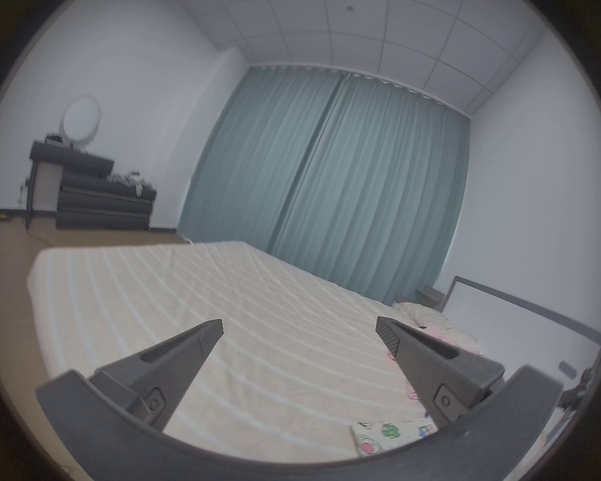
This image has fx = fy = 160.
From where this photo was taken, how far away is point 353,160?
A) 0.73 m B) 0.17 m C) 0.35 m D) 1.53 m

D

what depth is point 255,390 at
A) 0.39 m B) 0.13 m C) 0.19 m D) 0.27 m

D

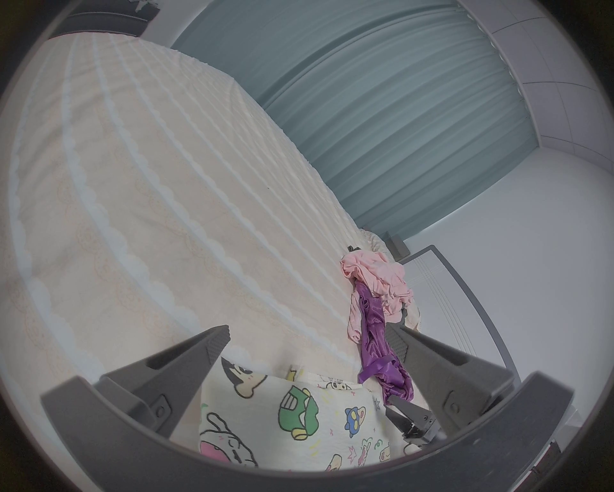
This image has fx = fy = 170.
From where this photo was taken, how far away is point 300,117?
A) 1.10 m B) 0.70 m

A

what depth is point 327,100 at
A) 0.13 m B) 1.01 m C) 0.26 m D) 0.51 m

B

